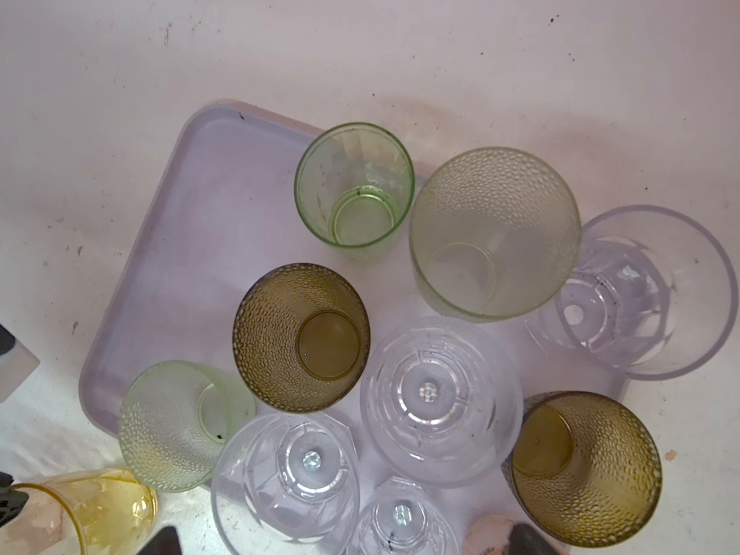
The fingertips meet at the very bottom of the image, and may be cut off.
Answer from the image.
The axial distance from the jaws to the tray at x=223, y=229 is 27.3 cm.
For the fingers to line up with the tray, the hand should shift 10.3 cm left.
